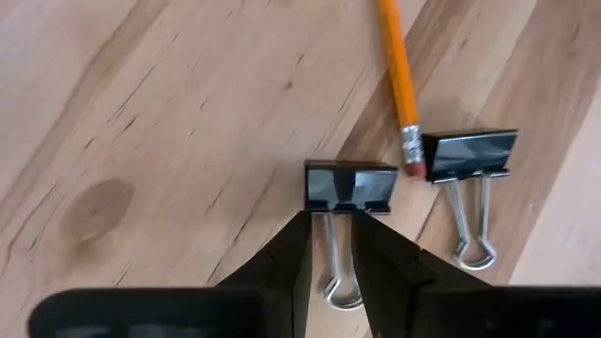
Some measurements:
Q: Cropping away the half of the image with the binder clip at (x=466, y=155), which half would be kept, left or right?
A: Left.
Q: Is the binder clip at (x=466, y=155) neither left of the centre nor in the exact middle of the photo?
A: Yes.
